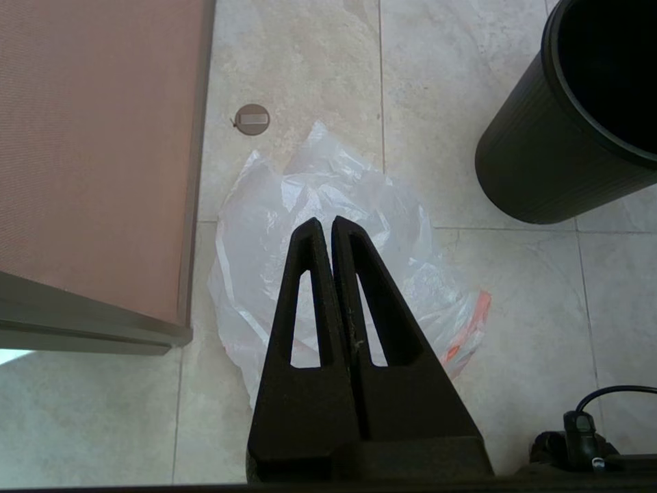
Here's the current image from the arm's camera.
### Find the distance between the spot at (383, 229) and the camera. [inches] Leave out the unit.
22.0

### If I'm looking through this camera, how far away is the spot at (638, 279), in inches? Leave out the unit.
28.9

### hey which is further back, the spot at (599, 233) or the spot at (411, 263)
spot at (599, 233)

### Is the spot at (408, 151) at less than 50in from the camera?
yes

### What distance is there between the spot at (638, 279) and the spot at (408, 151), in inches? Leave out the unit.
16.0

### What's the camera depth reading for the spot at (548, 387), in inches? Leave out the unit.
26.8

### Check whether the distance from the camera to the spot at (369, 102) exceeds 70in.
no

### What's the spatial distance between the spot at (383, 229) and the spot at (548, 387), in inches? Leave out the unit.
14.4

